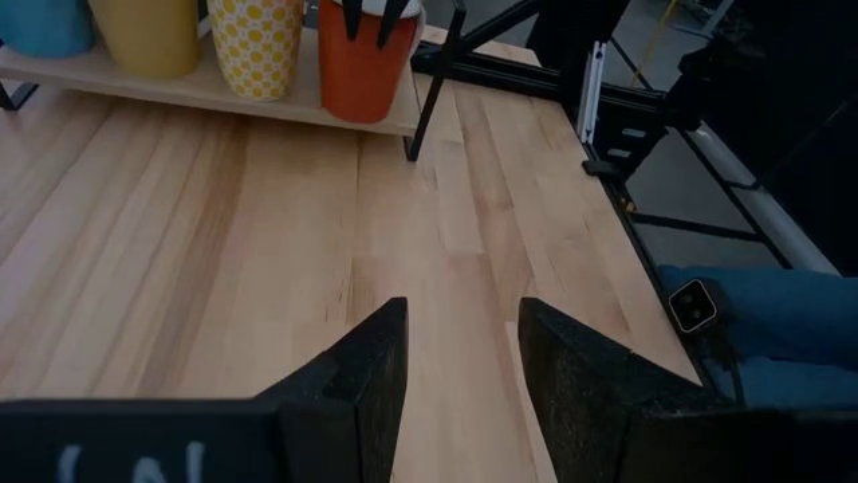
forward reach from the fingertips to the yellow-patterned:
33.0 centimeters
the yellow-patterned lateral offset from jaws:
16.8 centimeters to the left
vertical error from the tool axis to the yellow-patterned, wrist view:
11.0 centimeters up
